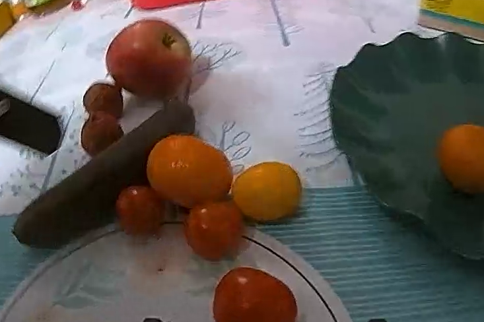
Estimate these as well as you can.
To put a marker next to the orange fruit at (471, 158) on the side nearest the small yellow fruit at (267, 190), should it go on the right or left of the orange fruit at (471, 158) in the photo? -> left
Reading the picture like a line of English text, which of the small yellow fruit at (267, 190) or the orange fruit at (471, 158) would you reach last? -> the orange fruit
